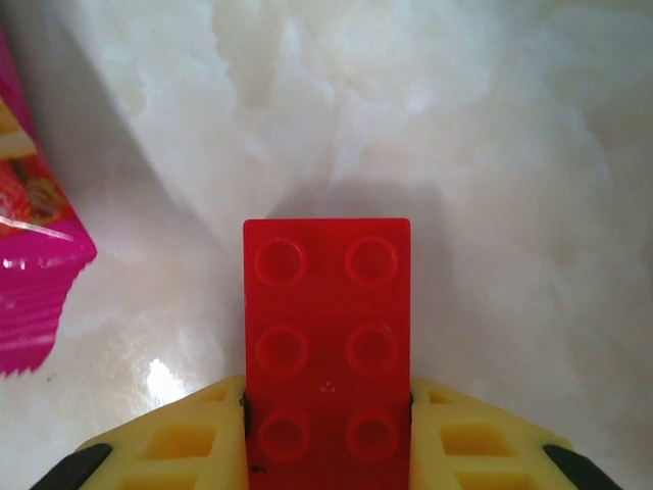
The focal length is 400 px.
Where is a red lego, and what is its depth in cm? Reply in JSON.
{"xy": [328, 281], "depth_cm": 7.3}
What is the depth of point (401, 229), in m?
0.074
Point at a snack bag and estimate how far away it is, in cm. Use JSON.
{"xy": [46, 245], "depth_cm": 7.3}
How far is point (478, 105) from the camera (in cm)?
9.1
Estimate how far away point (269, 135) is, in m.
0.093
